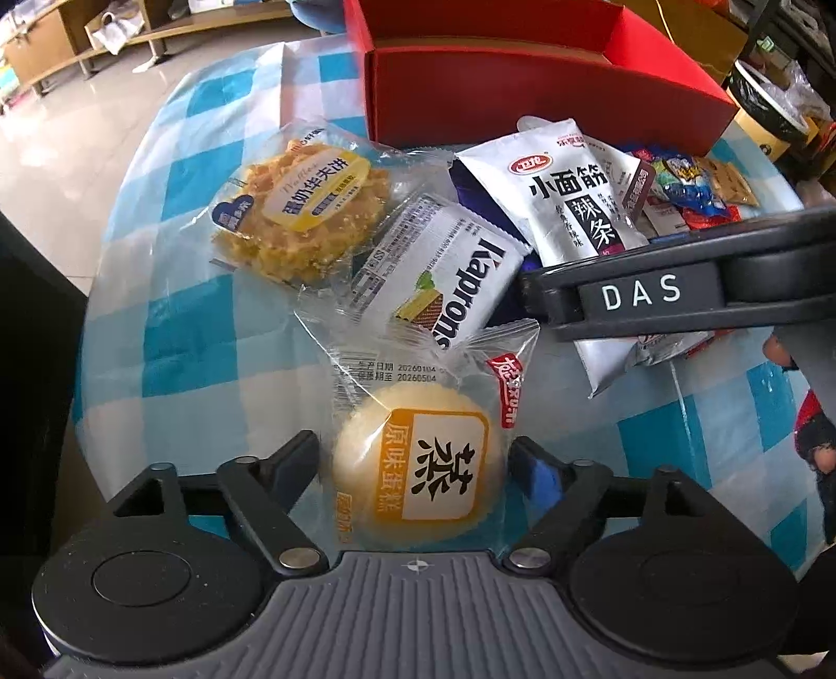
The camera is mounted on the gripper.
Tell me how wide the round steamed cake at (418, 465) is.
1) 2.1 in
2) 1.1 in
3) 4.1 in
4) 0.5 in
1) 2.1 in
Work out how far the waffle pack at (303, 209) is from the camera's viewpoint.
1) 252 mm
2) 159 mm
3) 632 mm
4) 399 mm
2) 159 mm
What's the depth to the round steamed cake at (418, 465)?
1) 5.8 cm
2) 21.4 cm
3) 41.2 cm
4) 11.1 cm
4) 11.1 cm
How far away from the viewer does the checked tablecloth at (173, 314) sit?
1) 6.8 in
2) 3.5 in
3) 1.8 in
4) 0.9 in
1) 6.8 in
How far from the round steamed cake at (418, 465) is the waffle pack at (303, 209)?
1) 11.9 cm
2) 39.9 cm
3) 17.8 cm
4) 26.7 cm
1) 11.9 cm
